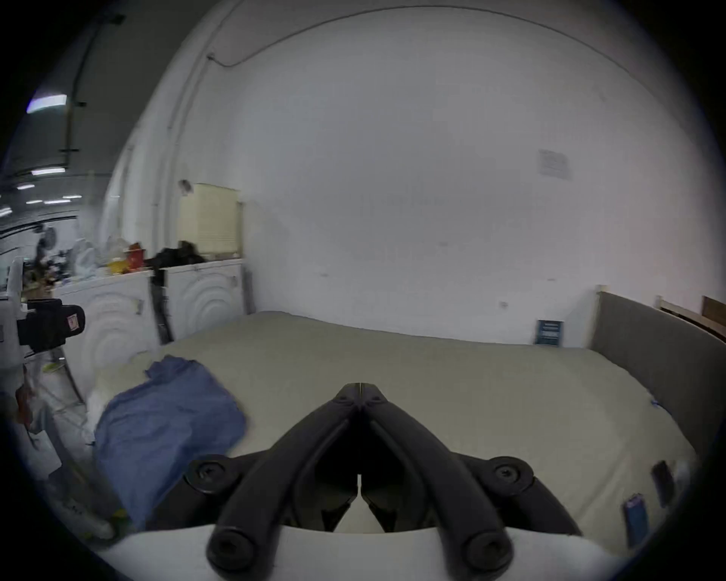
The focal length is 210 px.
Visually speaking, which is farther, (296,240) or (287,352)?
(296,240)

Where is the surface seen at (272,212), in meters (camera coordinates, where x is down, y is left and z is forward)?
(-0.517, 0.601, 1.282)

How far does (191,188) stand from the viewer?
3.108 feet

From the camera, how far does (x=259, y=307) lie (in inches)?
56.80

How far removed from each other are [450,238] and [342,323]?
2.467 feet

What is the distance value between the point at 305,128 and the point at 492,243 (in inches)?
52.22

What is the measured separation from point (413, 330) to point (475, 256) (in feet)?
1.637

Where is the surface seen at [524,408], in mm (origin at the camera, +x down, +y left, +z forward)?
(339, -464, 443)

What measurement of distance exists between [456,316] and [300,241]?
985 mm

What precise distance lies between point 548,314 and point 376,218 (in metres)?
1.065

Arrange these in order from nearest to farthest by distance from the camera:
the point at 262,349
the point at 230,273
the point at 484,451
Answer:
the point at 484,451 < the point at 262,349 < the point at 230,273

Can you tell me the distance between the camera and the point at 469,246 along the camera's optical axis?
95.7cm

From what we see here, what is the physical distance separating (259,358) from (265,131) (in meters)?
1.562

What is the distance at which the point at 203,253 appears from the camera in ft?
3.481

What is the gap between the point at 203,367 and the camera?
58.7cm

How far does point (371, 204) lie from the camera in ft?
3.533

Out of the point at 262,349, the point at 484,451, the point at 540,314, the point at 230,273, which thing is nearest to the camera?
the point at 484,451

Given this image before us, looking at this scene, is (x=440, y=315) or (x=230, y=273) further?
(x=230, y=273)

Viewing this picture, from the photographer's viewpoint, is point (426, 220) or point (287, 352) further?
point (426, 220)

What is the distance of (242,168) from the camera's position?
1.311 meters

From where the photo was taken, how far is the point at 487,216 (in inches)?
35.59

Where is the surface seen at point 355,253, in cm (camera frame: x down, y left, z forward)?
(-20.2, 4.1, 114.7)

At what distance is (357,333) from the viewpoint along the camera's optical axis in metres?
1.073
